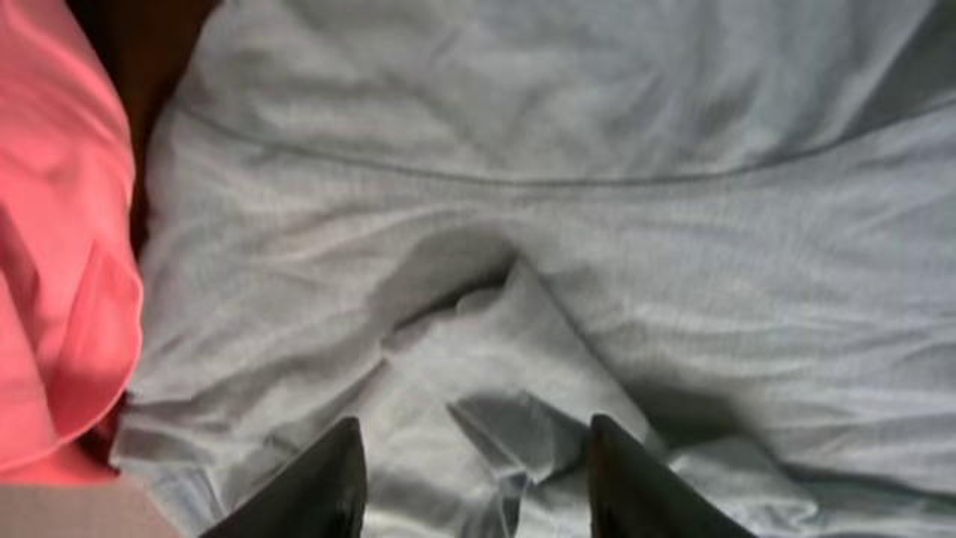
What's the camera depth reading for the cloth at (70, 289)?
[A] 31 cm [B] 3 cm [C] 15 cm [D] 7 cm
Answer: C
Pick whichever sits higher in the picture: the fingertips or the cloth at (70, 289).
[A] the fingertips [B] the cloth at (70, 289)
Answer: B
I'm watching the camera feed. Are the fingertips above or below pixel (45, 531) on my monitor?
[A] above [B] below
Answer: A
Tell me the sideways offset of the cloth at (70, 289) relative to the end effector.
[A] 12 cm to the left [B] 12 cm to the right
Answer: A
